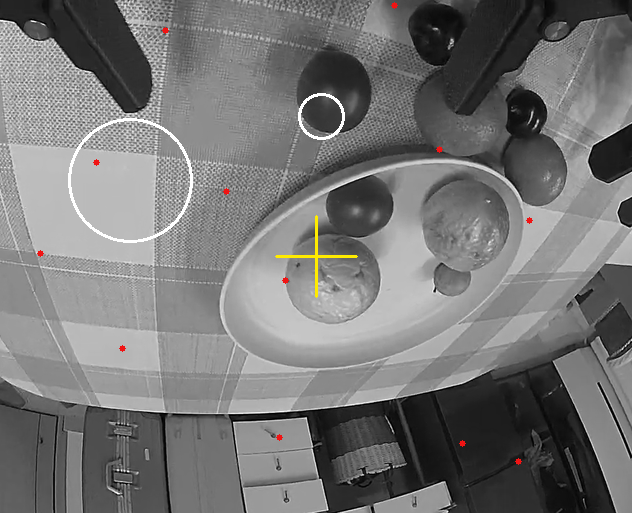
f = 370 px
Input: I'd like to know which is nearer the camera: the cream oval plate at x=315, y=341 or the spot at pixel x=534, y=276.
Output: The cream oval plate at x=315, y=341
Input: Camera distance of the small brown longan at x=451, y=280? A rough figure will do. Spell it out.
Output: Twenty-four centimetres
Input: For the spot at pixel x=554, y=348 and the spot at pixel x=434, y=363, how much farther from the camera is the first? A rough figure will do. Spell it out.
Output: Two hundred three centimetres
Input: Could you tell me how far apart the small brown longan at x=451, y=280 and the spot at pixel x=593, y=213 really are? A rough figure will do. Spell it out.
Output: Eighteen centimetres
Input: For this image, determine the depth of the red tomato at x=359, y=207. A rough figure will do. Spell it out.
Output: Sixteen centimetres
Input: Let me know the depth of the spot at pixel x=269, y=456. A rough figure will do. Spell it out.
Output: One hundred forty-five centimetres
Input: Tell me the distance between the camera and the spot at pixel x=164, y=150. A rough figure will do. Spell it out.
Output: Fifteen centimetres
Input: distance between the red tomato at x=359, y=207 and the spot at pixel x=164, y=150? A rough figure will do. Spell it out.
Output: Nine centimetres
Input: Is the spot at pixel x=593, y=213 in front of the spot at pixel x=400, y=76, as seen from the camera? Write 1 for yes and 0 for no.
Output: 0
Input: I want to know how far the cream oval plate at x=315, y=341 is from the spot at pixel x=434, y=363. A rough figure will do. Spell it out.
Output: Twenty-two centimetres
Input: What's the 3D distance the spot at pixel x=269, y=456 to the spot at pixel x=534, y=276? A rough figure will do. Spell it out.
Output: One hundred forty-seven centimetres
